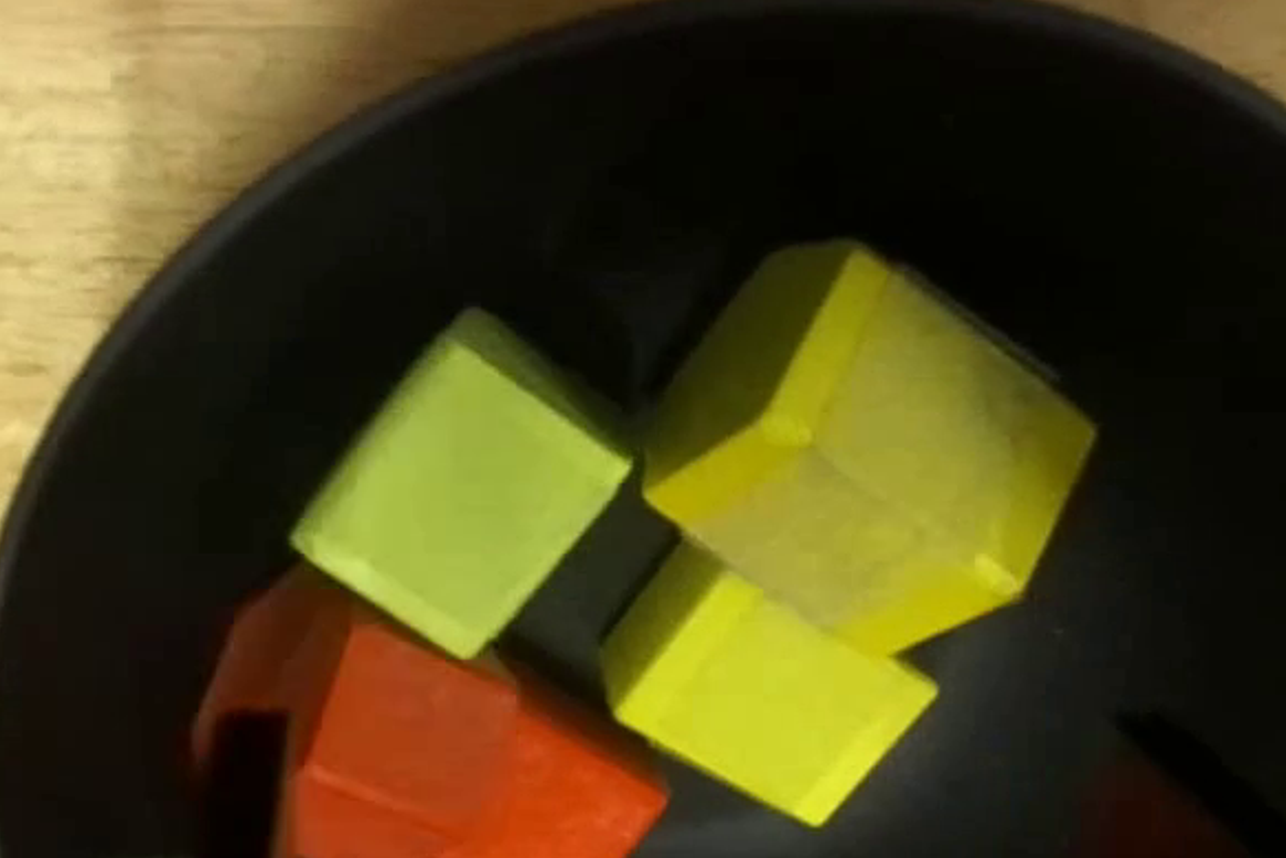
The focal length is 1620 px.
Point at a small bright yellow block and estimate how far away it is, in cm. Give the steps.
Position in the image: (764, 702)
Endpoints: (622, 618), (878, 758)
Size in pixels = √((878 − 622)² + (758 − 618)²) = 292 px
Actual size ≈ 4.0 cm
Depth = focal length × actual size / size in pixels = 1620 × 4.0 / 292 = 22.2 cm
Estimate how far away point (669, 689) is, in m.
0.219
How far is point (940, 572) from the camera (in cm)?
19.4
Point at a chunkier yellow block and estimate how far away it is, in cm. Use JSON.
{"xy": [892, 448], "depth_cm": 18.6}
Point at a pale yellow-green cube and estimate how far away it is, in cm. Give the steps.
Position in the image: (462, 490)
Endpoints: (375, 605), (558, 376)
Size in pixels = √((558 − 375)² + (605 − 376)²) = 293 px
Actual size ≈ 3.7 cm
Depth = focal length × actual size / size in pixels = 1620 × 3.7 / 293 = 20.5 cm
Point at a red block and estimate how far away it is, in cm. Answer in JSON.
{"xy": [400, 744], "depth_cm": 20.8}
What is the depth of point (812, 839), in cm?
25.3
